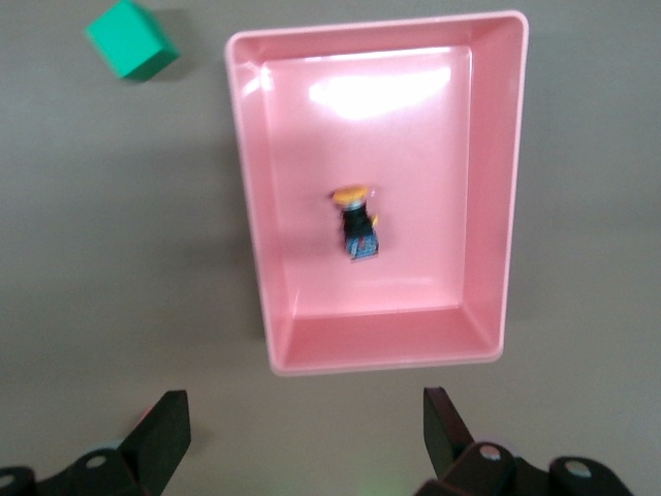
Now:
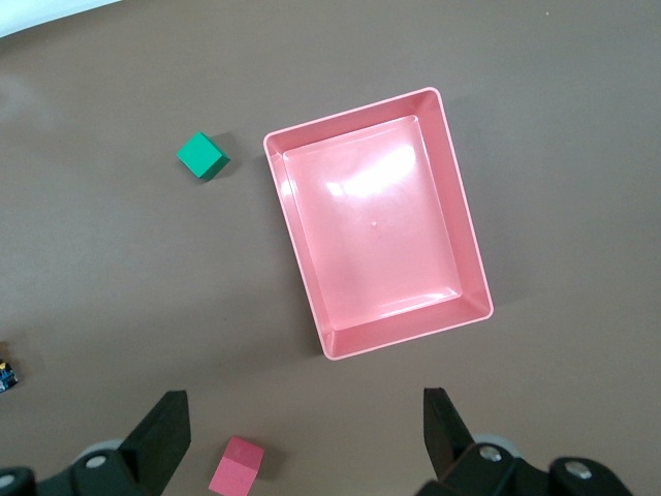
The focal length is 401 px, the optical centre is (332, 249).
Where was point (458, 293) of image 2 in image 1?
[456, 301]
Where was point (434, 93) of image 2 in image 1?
[518, 22]
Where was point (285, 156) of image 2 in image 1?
[263, 68]
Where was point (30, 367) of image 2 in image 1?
out of view
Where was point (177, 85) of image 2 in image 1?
out of view
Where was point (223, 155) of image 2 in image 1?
[166, 48]
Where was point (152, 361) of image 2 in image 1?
[51, 310]
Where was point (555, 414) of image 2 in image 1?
[523, 443]
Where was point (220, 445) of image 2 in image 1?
[134, 415]
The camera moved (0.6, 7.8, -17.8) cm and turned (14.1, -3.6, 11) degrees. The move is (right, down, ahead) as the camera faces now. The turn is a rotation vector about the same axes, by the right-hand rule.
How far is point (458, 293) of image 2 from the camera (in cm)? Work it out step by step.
Same point in image 1: (456, 301)
Lens distortion: small
Without the rotation = (456, 301) rotated by (-14.1, 3.6, -11) degrees = (511, 379)
Shift in y = 379 − 293 = 86 px
Pixels from centre = 379 − 249 = 130 px
Depth = (focal length × move down − pixels from centre × move ahead) / shift = (401 × 7.8 − 130 × (-17.8)) / 86 = (3127.8 − (-2314)) / 86 = 5441.8 / 86 = 63.3 cm
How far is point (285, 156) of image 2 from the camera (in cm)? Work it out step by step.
Same point in image 1: (263, 68)
Lens distortion: small
Without the rotation = (263, 68) rotated by (-14.1, 3.6, -11) degrees = (271, 190)
Shift in y = 190 − 156 = 34 px
Pixels from centre = 190 − 249 = -59 px
Depth = (focal length × move down − pixels from centre × move ahead) / shift = (401 × 7.8 − (-59) × (-17.8)) / 34 = (3127.8 − 1050.2) / 34 = 2077.6 / 34 = 61.1 cm
